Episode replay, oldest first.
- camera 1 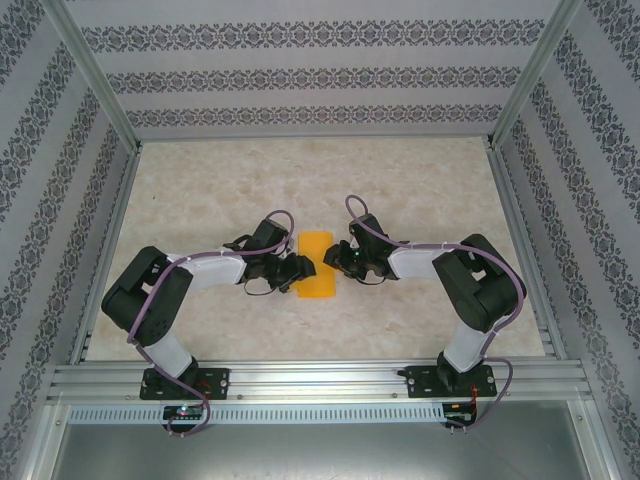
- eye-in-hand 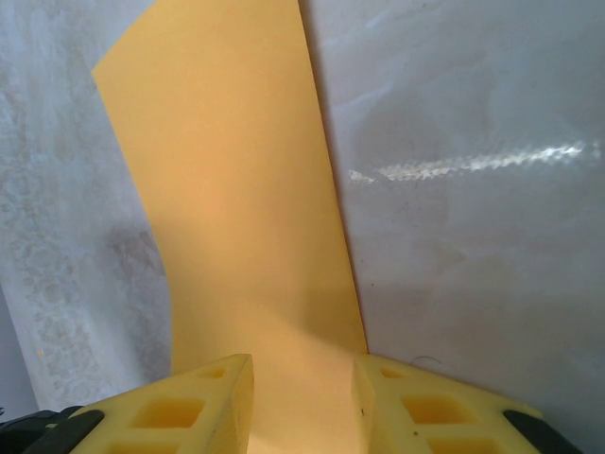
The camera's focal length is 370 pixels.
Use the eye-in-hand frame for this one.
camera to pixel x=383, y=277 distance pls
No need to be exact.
82 mm

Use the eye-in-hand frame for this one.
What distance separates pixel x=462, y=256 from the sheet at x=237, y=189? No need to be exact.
64 mm

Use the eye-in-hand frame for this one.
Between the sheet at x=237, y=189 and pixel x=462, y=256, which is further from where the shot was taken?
the sheet at x=237, y=189

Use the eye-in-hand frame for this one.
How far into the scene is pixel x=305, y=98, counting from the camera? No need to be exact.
84 mm

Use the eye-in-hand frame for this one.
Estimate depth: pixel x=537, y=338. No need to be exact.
64 mm

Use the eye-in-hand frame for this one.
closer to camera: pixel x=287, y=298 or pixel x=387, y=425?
pixel x=387, y=425

